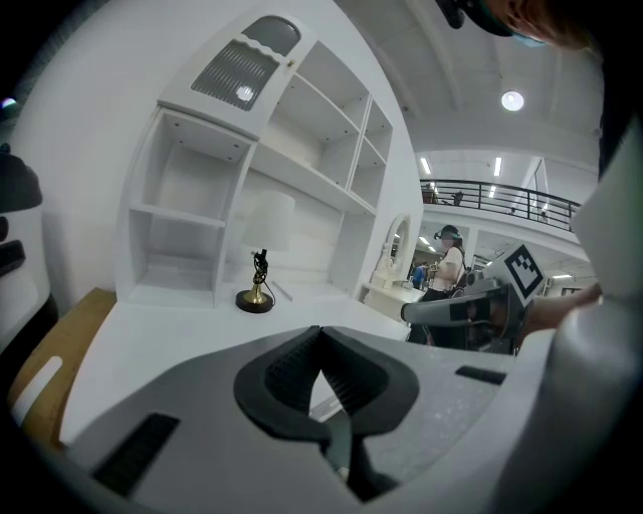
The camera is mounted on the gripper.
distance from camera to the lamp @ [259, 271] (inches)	19
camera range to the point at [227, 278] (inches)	23
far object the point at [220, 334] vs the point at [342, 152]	point at [342, 152]
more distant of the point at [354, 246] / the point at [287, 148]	point at [354, 246]
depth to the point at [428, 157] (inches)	126
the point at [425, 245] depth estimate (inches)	158
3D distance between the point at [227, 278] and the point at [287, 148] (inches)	26
